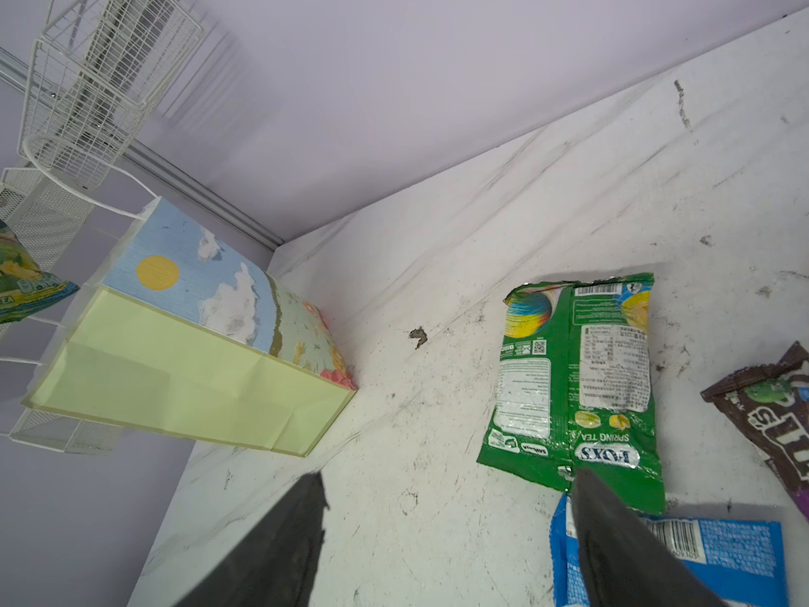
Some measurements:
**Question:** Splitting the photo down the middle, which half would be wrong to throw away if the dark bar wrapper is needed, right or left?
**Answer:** Right.

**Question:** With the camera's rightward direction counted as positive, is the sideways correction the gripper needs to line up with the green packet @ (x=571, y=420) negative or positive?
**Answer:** Positive.

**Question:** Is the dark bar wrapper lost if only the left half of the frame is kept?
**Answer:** Yes.

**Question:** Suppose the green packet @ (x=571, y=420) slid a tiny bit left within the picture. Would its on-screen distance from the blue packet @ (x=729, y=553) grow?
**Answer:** Yes.

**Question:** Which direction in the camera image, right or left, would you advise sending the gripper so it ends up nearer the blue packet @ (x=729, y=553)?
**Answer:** Right.

